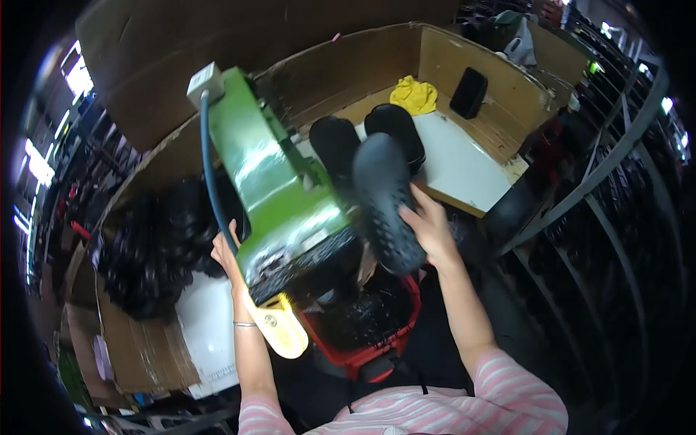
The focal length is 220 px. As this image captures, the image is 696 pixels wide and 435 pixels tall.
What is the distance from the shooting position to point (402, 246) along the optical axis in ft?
1.161

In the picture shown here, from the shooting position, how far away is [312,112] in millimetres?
642

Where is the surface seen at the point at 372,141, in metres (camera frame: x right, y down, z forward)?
(0.027, -0.137, 0.402)

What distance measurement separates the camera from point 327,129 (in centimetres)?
57.3

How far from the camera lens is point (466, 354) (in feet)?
1.062

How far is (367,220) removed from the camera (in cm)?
39.2

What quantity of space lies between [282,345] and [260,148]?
0.586 feet

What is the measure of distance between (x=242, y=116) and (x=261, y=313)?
0.627 feet

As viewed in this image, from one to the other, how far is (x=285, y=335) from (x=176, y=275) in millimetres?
460

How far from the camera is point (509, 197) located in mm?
1250

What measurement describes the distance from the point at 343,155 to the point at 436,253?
1.180 feet

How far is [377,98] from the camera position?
2.228ft

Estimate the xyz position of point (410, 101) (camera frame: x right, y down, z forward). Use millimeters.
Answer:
(168, -363, 639)

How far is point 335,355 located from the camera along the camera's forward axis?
2.843 ft

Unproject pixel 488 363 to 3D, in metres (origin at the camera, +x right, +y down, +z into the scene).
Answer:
(0.210, 0.239, 0.252)

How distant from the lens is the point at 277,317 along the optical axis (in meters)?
0.171

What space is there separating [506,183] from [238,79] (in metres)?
0.631

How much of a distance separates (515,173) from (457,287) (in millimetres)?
419
